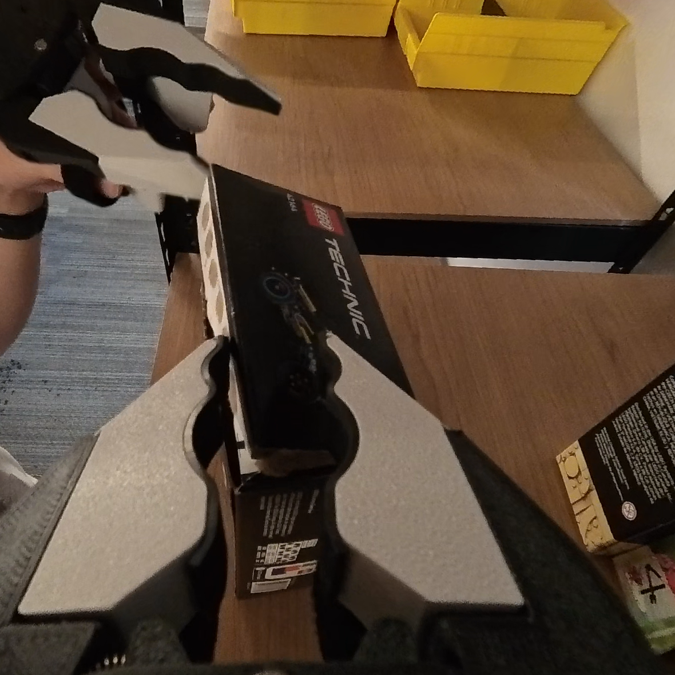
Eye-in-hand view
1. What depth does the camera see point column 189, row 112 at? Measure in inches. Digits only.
10.5
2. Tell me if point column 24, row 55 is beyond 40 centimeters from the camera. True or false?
false
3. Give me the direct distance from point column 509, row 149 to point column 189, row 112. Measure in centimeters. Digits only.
56.3
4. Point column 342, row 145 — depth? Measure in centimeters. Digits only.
66.8
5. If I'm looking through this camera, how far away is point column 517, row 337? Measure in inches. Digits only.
18.6
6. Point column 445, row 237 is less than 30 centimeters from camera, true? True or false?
false
